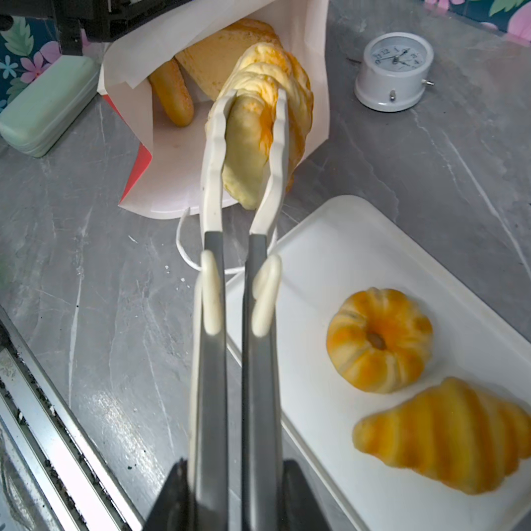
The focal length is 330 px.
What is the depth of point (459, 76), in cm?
44.1
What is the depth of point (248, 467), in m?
0.077
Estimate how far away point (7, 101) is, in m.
0.625
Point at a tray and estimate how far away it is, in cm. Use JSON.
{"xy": [405, 515], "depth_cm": 28.4}
